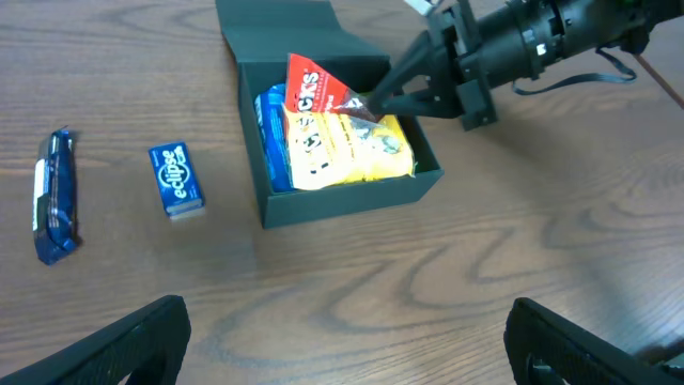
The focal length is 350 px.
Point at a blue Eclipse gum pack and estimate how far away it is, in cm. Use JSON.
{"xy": [169, 155], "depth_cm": 38.2}
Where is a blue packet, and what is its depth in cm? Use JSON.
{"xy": [56, 171], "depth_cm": 34.3}
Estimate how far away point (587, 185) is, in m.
0.564
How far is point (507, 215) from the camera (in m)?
0.491
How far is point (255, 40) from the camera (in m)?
0.473
